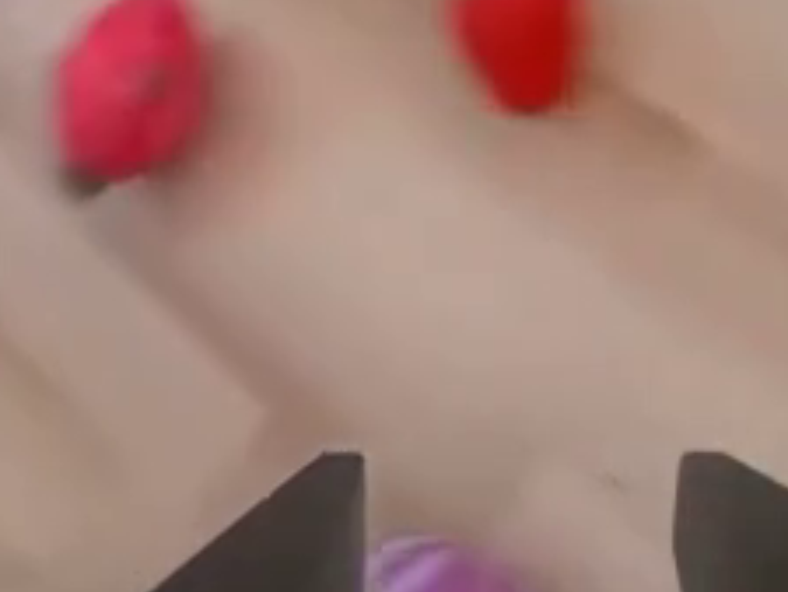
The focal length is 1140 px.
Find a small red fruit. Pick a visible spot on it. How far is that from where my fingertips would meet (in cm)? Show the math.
Where the fingertips would meet: at (540, 489), depth ≈ 10.9 cm
Small red fruit: at (520, 1), depth ≈ 30.9 cm
Ahead = object depth − fingertip depth = 30.9 − 10.9 = 20.0 cm
Right of the fingertips ≈ 1.4 cm
Down from the fingertips ≈ -9.8 cm
Total distance = √(ahead² + right² + down²) = √(20.0² + 1.4² + (-9.8)²) = 22.3 cm
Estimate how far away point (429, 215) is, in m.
0.340
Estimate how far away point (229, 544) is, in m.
0.084
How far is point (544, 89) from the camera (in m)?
0.322
